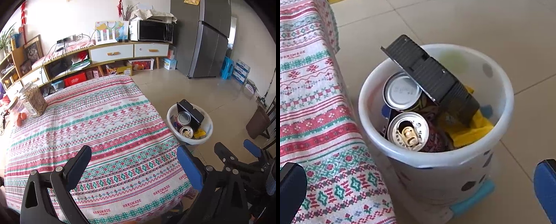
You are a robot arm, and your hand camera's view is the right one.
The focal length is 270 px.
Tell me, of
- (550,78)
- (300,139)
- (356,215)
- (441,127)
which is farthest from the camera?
(550,78)

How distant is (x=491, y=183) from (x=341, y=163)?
0.309 m

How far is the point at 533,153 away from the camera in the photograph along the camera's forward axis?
2.057 ft

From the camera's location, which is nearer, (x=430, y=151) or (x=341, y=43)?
(x=430, y=151)

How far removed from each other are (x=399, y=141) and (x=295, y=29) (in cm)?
30.4

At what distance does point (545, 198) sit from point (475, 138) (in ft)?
0.890

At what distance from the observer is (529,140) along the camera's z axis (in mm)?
653

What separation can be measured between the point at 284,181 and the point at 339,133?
0.761 ft

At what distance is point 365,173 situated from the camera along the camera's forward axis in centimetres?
27.1

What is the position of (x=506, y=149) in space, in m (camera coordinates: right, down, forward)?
(0.216, 0.095, 0.641)

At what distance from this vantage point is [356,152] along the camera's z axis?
0.945 ft

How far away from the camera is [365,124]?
1.041 ft

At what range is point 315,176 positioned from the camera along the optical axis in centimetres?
26.7

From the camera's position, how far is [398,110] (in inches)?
13.00

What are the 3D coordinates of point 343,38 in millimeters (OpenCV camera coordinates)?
(-278, -268, 957)

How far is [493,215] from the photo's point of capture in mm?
543

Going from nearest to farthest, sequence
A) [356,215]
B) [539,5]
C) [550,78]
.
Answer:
[356,215], [550,78], [539,5]

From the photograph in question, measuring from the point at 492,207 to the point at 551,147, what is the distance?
0.226m

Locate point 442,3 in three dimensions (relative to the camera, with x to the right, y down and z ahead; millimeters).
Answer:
(105, -461, 1088)

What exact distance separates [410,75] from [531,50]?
719mm

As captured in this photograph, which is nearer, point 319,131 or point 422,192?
point 319,131

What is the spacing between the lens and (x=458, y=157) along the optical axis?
0.286 meters

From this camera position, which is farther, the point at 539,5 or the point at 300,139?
the point at 539,5
